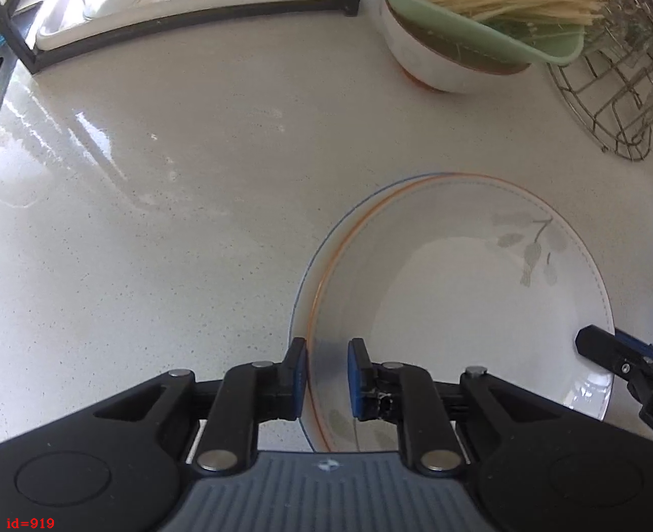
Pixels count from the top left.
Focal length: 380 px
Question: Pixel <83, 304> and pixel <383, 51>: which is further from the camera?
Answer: Pixel <383, 51>

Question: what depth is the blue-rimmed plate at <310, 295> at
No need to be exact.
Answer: 7 inches

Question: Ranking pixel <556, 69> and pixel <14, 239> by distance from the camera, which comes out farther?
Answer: Pixel <556, 69>

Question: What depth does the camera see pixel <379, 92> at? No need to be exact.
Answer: 10 inches

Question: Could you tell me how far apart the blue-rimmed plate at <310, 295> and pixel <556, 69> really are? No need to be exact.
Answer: 14 inches

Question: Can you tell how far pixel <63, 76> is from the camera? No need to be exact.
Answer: 9 inches

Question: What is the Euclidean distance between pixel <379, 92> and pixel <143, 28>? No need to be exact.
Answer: 8 inches

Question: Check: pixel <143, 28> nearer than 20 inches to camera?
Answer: Yes

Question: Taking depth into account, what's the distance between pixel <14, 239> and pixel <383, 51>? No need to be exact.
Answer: 12 inches

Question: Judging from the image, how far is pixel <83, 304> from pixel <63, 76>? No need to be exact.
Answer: 8 inches

